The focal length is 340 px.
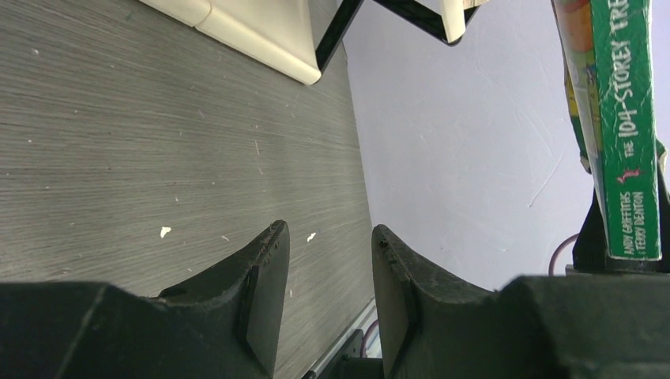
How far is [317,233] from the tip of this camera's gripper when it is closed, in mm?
333

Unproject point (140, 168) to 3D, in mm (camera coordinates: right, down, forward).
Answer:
(-137, -16, 238)

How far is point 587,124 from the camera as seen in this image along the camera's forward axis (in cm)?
17.8

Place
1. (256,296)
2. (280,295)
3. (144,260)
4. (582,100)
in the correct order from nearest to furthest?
(256,296)
(280,295)
(582,100)
(144,260)

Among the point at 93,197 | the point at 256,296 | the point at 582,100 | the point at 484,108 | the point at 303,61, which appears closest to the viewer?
the point at 256,296

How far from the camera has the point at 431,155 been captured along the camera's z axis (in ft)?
2.242

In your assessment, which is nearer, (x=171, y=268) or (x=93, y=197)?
(x=93, y=197)

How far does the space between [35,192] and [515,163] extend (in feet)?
2.199

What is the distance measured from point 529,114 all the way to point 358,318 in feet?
1.556

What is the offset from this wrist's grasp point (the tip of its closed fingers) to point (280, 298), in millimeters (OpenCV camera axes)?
(-17, 20, -29)

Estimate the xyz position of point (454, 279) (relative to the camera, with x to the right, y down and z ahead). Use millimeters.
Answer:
(30, 22, 85)

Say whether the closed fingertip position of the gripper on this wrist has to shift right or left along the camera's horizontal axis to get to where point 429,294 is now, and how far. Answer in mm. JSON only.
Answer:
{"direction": "right", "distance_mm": 21}

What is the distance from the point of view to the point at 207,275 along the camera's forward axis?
0.286ft

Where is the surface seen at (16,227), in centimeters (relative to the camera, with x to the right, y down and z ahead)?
(-16.0, 1.8, 17.0)

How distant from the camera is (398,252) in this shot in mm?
106

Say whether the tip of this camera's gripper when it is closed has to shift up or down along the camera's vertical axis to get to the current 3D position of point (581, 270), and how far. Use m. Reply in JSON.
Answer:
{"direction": "down", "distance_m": 0.045}

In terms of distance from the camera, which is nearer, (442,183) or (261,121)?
(261,121)

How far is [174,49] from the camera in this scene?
0.929ft

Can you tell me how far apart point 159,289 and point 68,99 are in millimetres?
135

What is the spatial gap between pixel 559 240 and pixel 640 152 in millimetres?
516

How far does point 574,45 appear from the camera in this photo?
16.8cm

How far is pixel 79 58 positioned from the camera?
0.693ft

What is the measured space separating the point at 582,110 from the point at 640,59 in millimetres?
30

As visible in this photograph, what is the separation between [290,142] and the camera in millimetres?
447

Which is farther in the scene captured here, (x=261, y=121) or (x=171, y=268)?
(x=261, y=121)

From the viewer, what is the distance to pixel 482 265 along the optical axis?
2.171 ft

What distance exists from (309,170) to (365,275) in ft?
0.854
